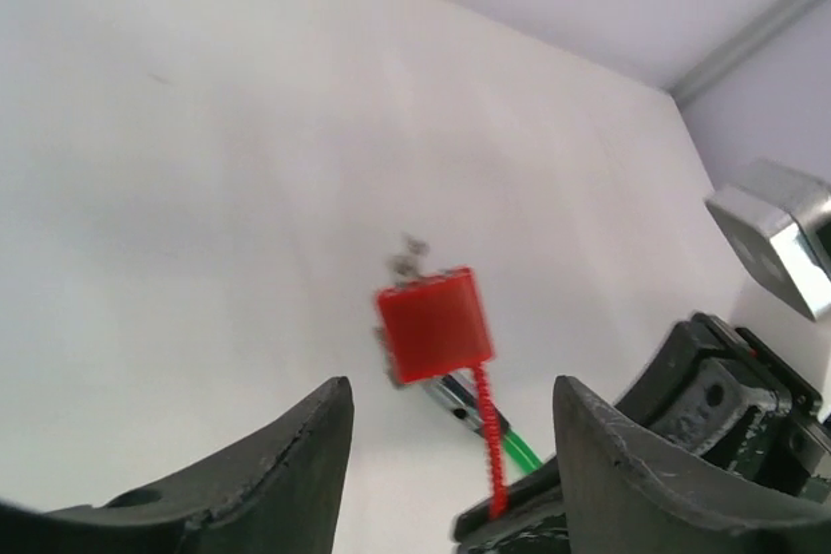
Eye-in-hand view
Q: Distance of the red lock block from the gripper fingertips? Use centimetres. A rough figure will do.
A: 3
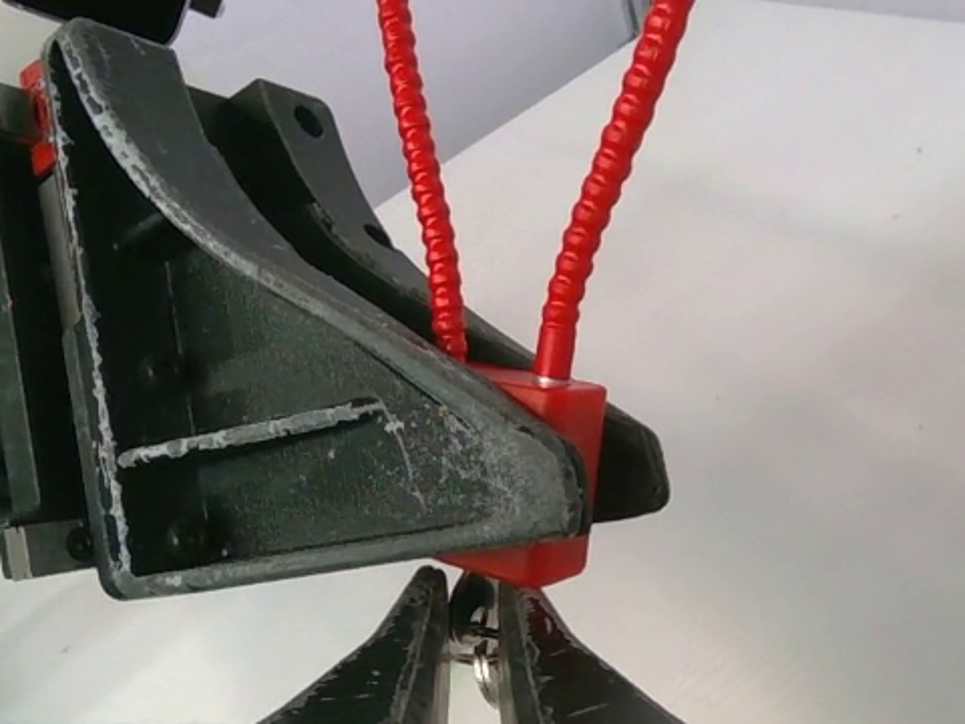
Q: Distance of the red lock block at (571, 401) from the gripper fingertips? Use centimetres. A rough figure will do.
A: 4
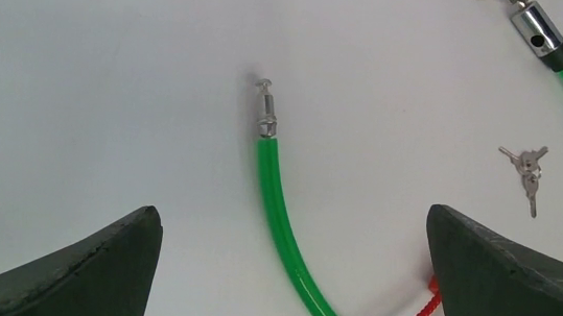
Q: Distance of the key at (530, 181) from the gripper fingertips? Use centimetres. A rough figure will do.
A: 25
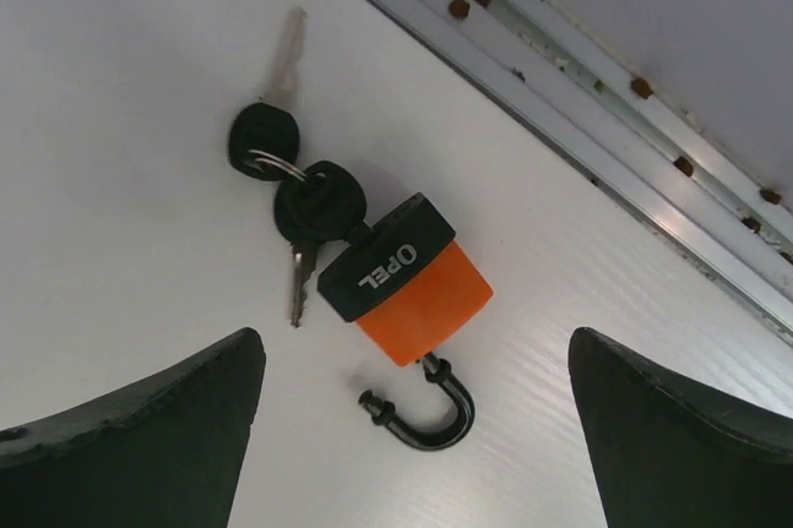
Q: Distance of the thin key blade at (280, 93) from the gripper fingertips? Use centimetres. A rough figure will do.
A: 9
